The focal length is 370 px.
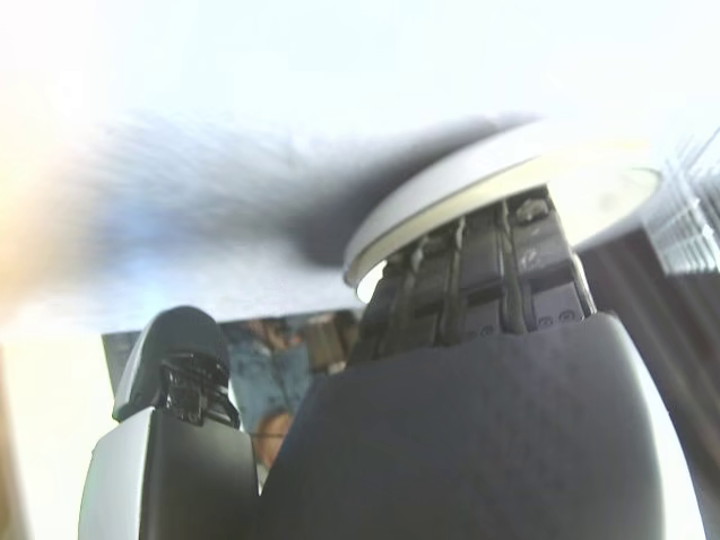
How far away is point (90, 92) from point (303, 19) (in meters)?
0.05

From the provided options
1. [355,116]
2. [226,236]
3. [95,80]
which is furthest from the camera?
[226,236]

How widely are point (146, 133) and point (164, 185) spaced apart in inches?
1.05

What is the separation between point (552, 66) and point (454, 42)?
0.165 ft

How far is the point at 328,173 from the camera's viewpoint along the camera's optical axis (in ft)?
0.52

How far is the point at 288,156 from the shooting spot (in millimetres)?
140

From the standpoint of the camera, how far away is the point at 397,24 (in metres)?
0.10

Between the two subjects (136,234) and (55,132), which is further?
(136,234)

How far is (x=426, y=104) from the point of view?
0.14 meters

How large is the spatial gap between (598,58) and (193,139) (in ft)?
0.49

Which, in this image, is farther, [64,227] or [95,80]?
[64,227]

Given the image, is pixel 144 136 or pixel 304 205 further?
pixel 304 205

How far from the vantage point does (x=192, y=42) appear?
0.294 ft

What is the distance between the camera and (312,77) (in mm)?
110

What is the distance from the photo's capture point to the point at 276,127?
0.409ft

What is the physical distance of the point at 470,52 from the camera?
0.391ft

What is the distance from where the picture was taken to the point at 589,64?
0.469ft

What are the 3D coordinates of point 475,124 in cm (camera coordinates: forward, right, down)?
(15.9, 4.9, -6.2)

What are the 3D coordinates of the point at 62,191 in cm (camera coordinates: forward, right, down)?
(12.2, -9.2, -2.4)

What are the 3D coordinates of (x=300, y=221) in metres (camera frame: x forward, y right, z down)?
(0.194, -0.030, -0.024)

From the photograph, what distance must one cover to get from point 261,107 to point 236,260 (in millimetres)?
119

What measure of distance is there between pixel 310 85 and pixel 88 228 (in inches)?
3.93

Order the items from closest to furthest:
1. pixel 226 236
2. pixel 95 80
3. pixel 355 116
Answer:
pixel 95 80
pixel 355 116
pixel 226 236
